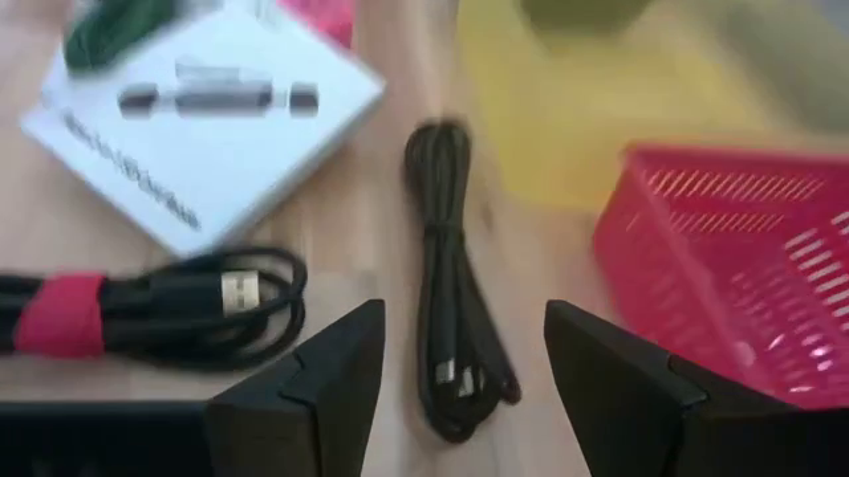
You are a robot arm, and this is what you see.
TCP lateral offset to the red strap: Left: 0.114 meters.
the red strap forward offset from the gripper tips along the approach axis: 0.009 meters.
